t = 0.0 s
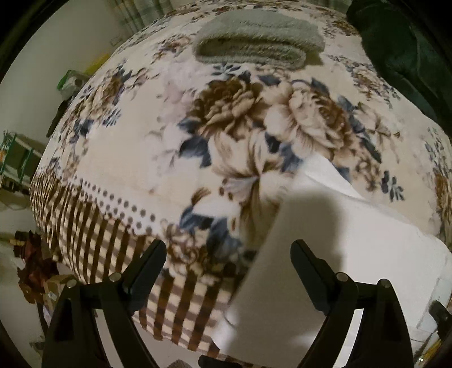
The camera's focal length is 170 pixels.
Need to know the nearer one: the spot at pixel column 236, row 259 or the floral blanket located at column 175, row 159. The spot at pixel column 236, row 259
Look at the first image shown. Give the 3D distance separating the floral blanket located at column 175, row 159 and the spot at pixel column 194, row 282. 18.7 centimetres
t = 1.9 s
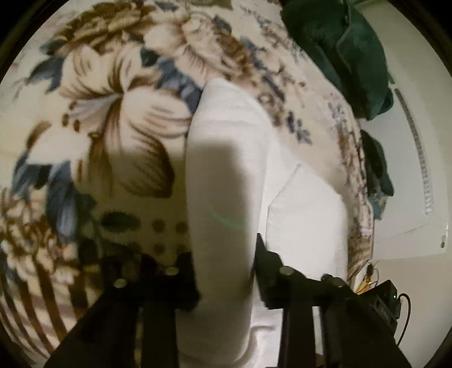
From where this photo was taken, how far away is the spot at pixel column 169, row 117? 14.2 centimetres
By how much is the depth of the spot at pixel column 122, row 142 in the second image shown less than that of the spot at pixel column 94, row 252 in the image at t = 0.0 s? 11.4 centimetres
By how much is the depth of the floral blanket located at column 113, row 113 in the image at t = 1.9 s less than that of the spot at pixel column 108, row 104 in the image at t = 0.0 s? 23.0 centimetres
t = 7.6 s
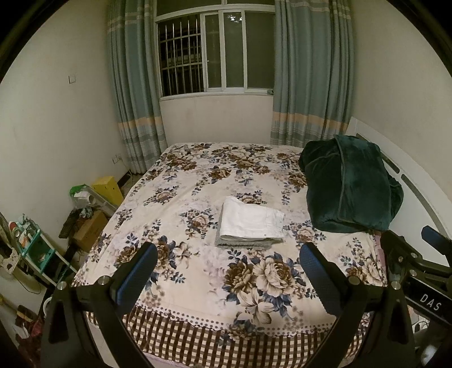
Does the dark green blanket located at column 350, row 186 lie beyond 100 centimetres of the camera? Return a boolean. False
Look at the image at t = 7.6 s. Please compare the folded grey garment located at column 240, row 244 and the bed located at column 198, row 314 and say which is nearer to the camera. The bed
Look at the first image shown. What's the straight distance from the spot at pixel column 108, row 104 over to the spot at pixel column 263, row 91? 39.8 centimetres
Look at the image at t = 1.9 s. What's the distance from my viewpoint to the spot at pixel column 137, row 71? 12.1 centimetres
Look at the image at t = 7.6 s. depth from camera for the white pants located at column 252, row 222 75.6 centimetres
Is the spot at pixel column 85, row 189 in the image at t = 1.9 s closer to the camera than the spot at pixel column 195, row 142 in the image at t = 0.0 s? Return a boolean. True
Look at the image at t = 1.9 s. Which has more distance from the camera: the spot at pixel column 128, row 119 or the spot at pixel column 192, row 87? The spot at pixel column 192, row 87
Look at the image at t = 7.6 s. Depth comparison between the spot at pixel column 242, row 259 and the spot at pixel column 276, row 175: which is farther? The spot at pixel column 276, row 175
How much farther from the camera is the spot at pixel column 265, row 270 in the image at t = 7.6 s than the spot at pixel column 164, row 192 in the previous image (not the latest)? 52.7 centimetres
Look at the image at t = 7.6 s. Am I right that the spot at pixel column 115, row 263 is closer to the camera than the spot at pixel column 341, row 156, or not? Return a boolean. True
